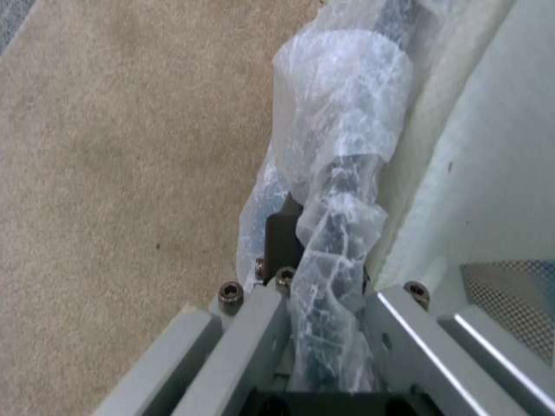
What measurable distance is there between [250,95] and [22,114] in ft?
1.043

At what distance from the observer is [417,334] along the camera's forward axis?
0.075 meters

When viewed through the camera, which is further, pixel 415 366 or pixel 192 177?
pixel 192 177

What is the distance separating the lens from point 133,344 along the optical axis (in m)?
0.342

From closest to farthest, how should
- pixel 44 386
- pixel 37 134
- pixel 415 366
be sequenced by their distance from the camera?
pixel 415 366, pixel 44 386, pixel 37 134

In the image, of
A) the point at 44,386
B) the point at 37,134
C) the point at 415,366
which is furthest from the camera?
the point at 37,134

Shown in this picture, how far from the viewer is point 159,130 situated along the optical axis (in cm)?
39.0

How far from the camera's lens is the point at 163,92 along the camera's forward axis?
1.312 ft

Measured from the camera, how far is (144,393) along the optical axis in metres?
0.063

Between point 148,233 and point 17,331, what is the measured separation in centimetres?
17.9

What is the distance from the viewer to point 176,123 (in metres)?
0.392

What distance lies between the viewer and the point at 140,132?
1.278 feet

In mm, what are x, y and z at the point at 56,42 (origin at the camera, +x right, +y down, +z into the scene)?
(-321, -182, 408)

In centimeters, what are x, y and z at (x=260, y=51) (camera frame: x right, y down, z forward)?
(-2.3, -17.1, 40.7)

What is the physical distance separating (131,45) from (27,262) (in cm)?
25.9

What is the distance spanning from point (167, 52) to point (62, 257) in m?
0.253

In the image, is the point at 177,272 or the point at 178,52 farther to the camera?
the point at 178,52

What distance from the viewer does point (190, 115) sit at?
0.394m

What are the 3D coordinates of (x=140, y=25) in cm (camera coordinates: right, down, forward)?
(-20.0, -20.2, 41.3)

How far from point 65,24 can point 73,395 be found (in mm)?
387

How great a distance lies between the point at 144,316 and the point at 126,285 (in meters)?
0.039

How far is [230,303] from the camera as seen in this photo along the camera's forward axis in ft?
0.326
